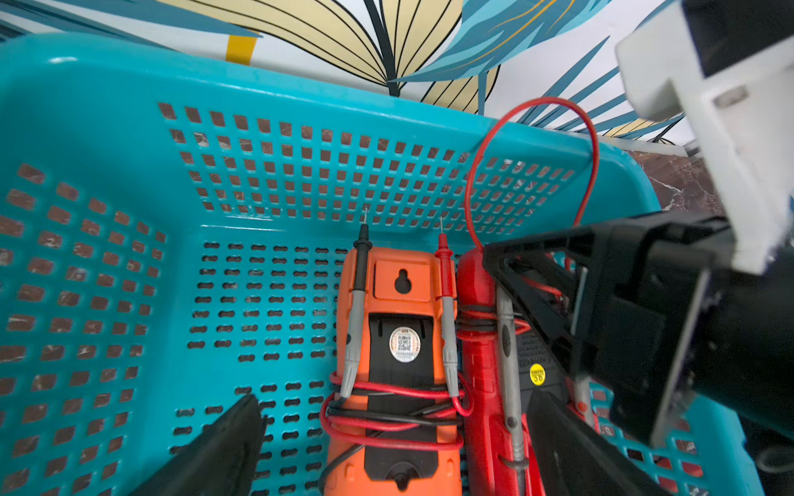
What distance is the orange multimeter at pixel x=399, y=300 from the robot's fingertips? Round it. 9 centimeters, roughly.
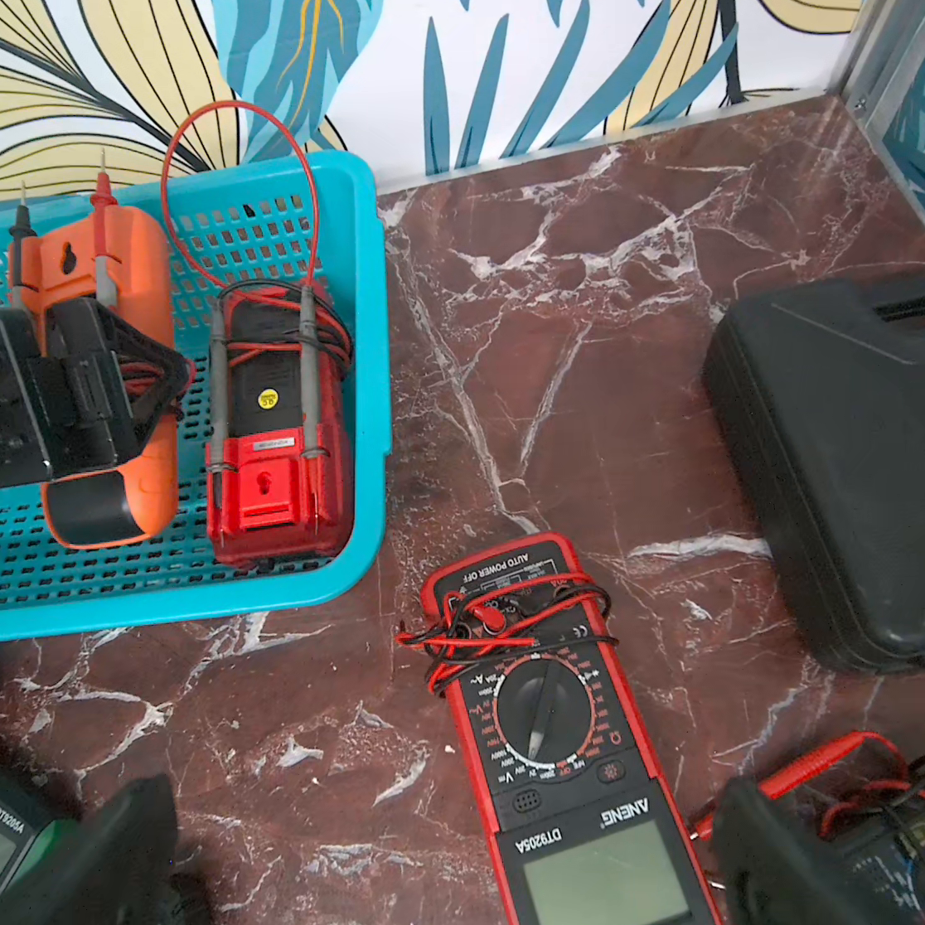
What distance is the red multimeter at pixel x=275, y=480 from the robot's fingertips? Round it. 25 centimeters, roughly.
